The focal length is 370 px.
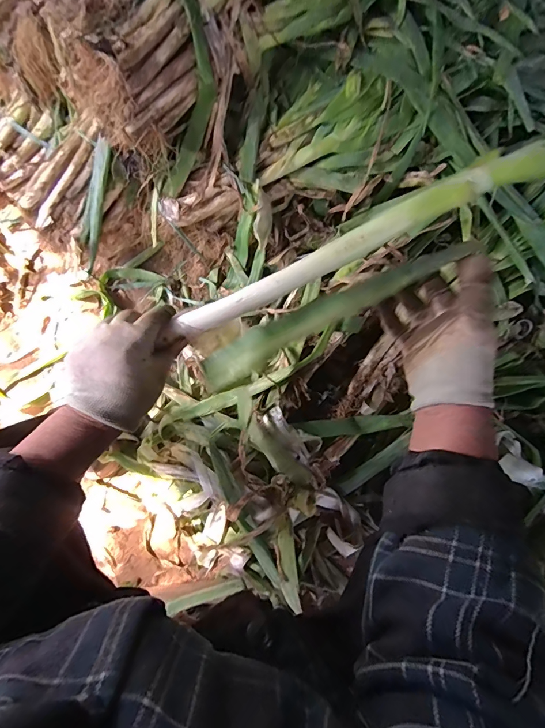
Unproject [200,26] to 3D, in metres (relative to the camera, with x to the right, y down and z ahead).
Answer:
(-0.122, -0.573, 0.633)

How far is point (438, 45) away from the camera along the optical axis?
71.1cm

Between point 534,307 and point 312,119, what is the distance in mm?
637

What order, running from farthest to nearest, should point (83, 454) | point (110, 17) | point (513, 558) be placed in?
1. point (110, 17)
2. point (83, 454)
3. point (513, 558)

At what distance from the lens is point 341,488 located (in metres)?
0.726

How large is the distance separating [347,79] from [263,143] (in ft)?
0.647

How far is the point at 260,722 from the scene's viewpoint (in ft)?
0.665

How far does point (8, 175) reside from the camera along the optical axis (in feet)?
2.895

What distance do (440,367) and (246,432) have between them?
1.310 feet

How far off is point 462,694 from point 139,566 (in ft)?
2.167

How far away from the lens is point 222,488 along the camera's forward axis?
0.691 meters

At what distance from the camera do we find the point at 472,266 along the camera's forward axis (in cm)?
31.4

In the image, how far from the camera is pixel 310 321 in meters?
0.343

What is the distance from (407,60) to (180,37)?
0.424 meters

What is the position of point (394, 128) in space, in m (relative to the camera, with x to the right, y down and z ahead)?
(0.243, -0.467, 0.741)

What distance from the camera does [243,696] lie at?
0.718 feet

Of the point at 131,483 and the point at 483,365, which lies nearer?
the point at 483,365

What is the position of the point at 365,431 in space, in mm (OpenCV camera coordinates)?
(185, 134, 743)

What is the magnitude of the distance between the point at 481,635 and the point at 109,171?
0.863m

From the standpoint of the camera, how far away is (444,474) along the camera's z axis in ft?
0.934

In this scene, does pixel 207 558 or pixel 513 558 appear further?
pixel 207 558

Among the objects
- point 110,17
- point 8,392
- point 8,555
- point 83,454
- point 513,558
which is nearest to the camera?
point 513,558

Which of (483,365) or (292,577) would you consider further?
(292,577)
